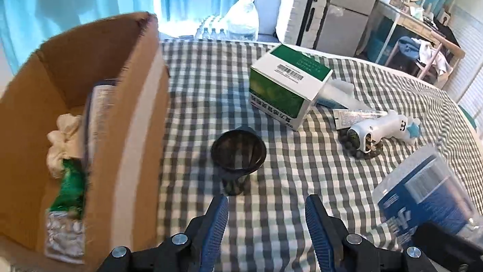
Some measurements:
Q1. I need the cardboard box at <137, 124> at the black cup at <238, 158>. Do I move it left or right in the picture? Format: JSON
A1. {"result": "right"}

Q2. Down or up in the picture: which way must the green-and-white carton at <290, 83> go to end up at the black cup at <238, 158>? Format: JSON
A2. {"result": "down"}

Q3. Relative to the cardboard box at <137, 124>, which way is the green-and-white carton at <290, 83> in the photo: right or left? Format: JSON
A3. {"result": "right"}

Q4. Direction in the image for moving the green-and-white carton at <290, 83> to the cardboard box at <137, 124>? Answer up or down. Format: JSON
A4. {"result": "down"}

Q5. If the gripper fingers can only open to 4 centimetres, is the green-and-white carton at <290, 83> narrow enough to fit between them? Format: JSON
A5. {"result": false}

